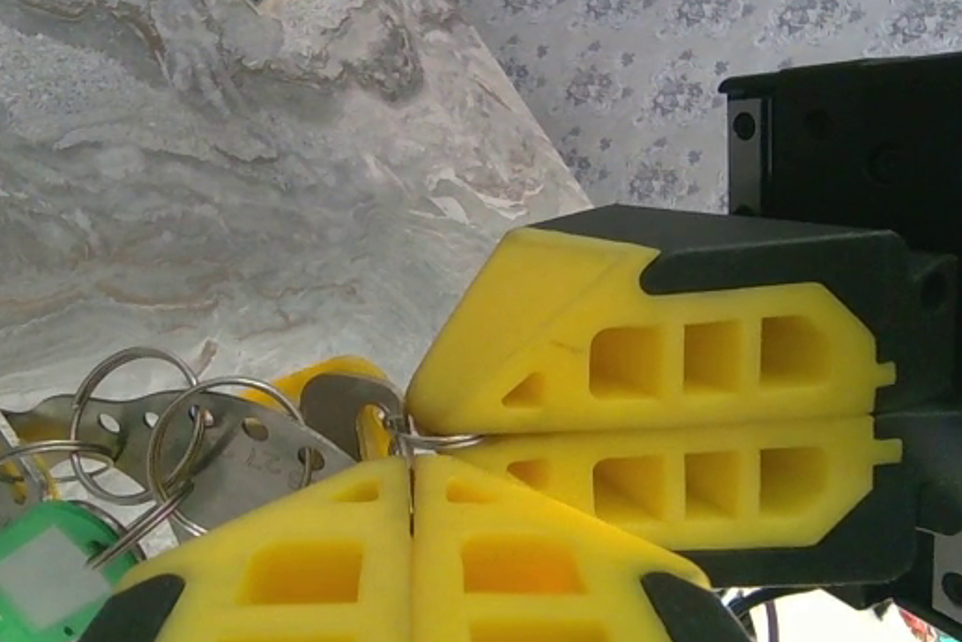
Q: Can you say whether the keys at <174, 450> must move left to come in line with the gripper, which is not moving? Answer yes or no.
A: no
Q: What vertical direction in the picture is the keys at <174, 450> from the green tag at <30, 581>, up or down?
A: up
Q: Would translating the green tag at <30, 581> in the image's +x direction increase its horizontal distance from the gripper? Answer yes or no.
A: no
